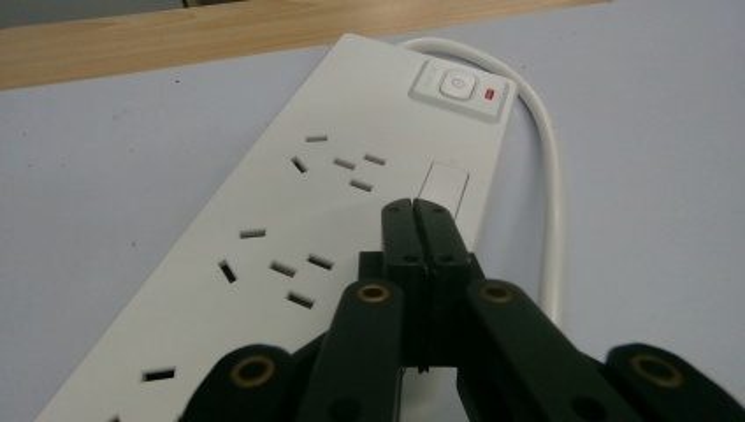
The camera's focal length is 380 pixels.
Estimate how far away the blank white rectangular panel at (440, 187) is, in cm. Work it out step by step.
Real span ≈ 1.4 cm
Endpoints: (425, 182), (463, 195)
Apparent span = sqrt((463 - 425)^2 + (195 - 182)^2) = 40 px
Depth = focal length * real span / apparent span = 380 * 1.4 / 40 = 13.3 cm
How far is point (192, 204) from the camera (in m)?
0.152
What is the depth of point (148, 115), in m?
0.178
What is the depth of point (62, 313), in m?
0.126
